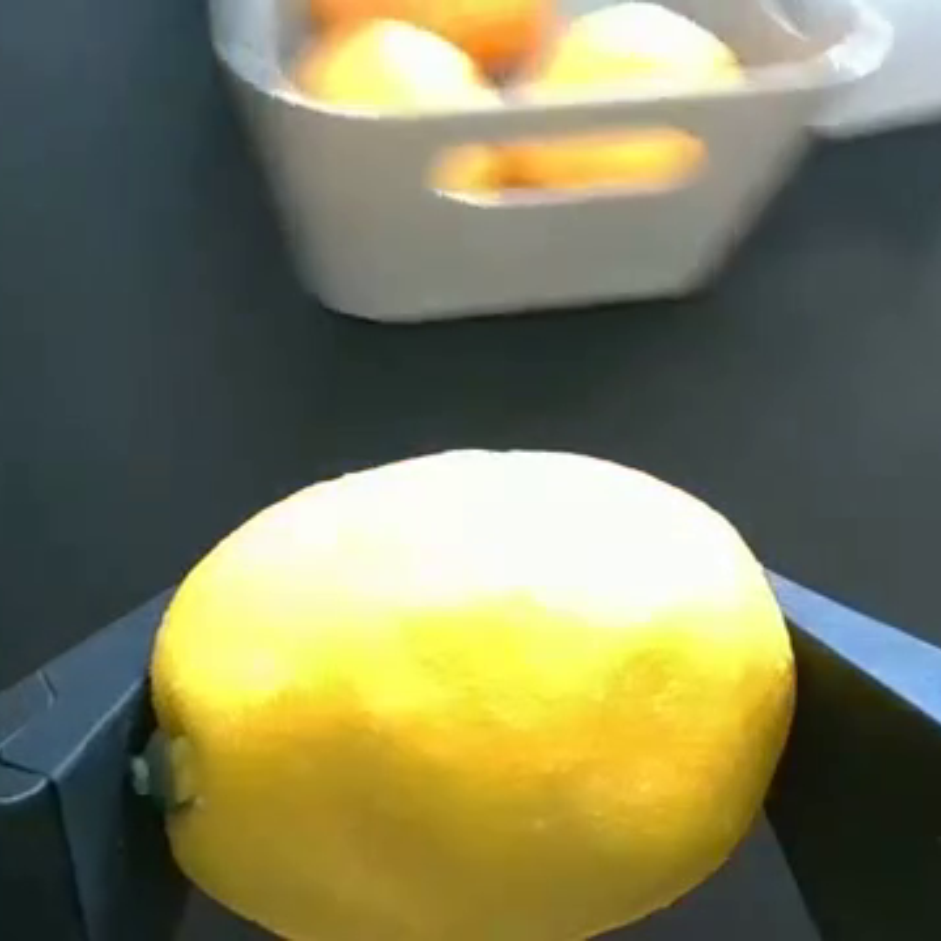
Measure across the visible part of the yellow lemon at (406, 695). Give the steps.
Real span ≈ 5.7 cm
Opposite edges: (152, 695), (793, 695)
Span in pixels = 793 - 152 = 641 px
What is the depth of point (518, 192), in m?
0.210
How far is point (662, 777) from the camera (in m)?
0.066
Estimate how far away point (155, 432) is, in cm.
23.3
